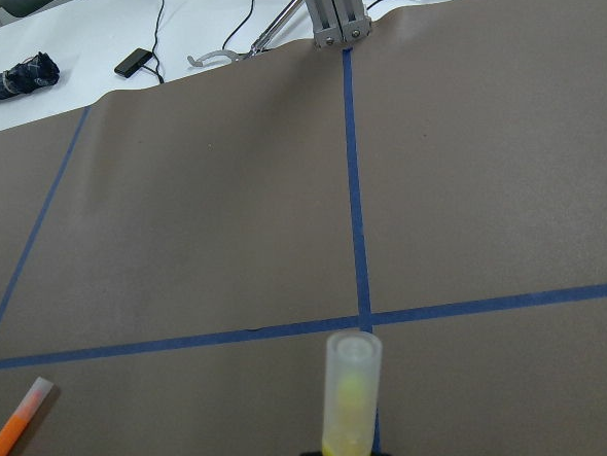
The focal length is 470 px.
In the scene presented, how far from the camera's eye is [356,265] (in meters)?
0.406

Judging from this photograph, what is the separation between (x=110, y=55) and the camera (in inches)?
39.36

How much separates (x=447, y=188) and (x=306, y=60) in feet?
0.914

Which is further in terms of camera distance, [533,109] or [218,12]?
[218,12]

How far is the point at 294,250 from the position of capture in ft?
1.431

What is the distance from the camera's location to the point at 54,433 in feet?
1.339

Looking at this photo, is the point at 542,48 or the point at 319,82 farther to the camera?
the point at 319,82

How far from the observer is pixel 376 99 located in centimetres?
51.6

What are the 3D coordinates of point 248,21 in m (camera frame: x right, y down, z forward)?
(-0.105, -0.396, 0.905)

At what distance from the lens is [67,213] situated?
1.891 ft

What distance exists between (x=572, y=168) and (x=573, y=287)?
0.111 m

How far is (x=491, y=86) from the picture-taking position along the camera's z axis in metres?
0.472

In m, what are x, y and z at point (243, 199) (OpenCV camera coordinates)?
(-0.063, -0.030, 0.494)

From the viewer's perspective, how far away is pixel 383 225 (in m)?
0.420

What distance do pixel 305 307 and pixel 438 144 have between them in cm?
20.1

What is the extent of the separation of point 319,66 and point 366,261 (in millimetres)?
290

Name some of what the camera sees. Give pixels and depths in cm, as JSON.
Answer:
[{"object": "yellow pen", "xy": [352, 412], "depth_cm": 15.9}]

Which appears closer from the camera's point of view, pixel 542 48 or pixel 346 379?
pixel 346 379
